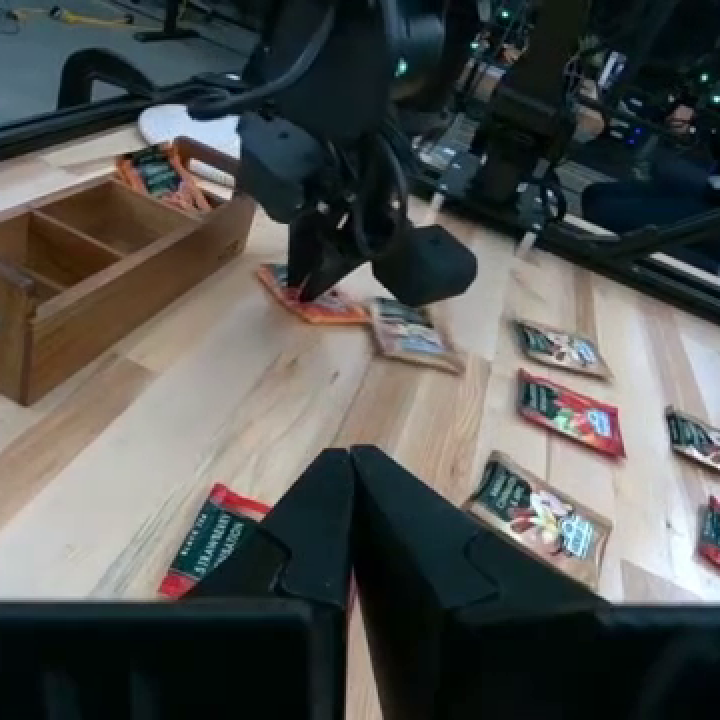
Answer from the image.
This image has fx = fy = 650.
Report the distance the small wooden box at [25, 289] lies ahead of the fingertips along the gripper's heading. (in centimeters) The small wooden box at [25, 289] is 17 centimeters ahead.
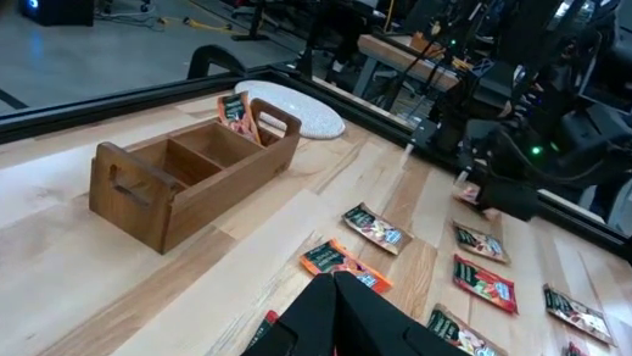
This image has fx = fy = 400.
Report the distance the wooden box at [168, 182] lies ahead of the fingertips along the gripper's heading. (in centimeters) The wooden box at [168, 182] is 18 centimeters ahead.
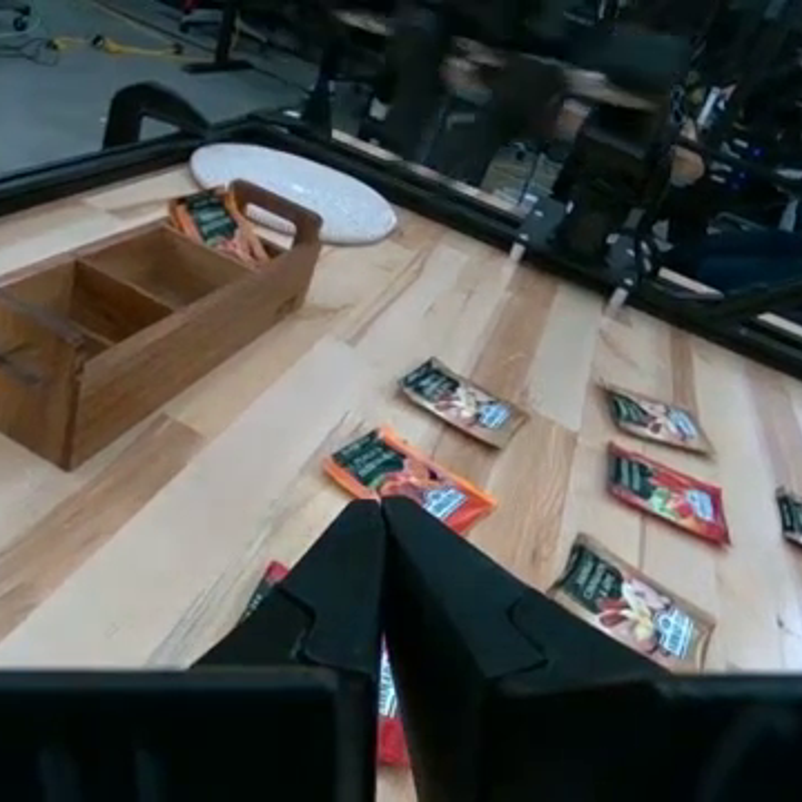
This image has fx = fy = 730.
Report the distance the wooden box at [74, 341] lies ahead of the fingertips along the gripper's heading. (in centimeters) The wooden box at [74, 341] is 18 centimeters ahead.
